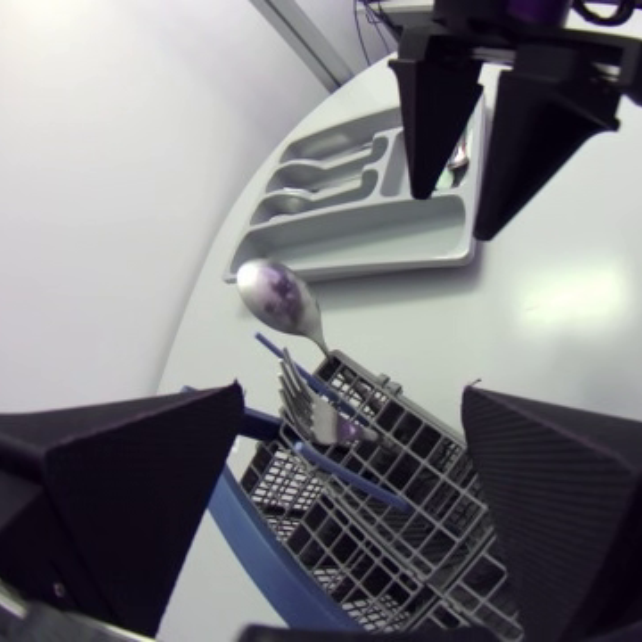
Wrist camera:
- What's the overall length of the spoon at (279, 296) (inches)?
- approximately 2.4 inches
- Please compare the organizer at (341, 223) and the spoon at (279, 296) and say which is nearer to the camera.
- the spoon
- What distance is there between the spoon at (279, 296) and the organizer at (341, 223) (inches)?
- approximately 10.9 inches
